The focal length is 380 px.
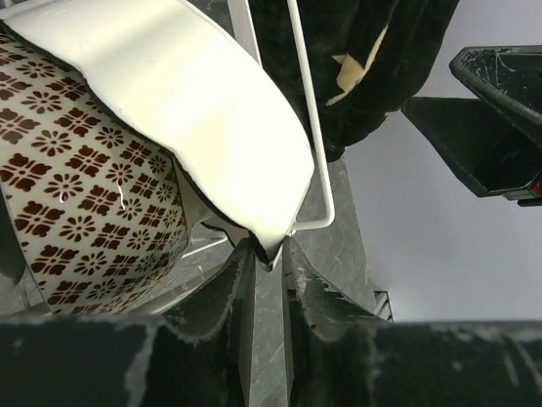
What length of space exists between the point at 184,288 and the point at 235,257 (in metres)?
0.198

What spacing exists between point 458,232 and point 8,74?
24.19 inches

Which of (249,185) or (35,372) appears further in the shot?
(249,185)

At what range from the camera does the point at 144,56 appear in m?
0.108

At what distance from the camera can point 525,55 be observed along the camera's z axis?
174 millimetres

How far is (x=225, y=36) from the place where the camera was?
12.1 centimetres

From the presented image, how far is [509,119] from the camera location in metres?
0.177

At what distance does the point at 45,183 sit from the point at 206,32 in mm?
65

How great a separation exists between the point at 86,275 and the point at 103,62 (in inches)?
2.40

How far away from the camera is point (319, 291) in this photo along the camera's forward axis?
0.300 feet

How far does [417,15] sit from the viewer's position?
0.386 m

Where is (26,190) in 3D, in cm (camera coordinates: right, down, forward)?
(-6.2, -0.3, 9.6)

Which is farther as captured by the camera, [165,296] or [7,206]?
[165,296]

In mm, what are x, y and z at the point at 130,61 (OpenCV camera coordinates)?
(-39, -40, 106)

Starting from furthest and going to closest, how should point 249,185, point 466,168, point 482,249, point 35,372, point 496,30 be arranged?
point 482,249 → point 496,30 → point 466,168 → point 249,185 → point 35,372

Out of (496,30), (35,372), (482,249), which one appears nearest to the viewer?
(35,372)

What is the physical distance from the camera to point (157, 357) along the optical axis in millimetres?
33

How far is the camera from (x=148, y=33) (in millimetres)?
110

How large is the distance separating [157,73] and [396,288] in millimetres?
647

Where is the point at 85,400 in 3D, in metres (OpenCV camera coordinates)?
(-0.015, 0.016, 0.030)

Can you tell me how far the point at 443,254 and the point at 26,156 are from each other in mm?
625

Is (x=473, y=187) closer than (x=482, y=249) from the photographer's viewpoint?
Yes

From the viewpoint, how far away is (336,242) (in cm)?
54.8
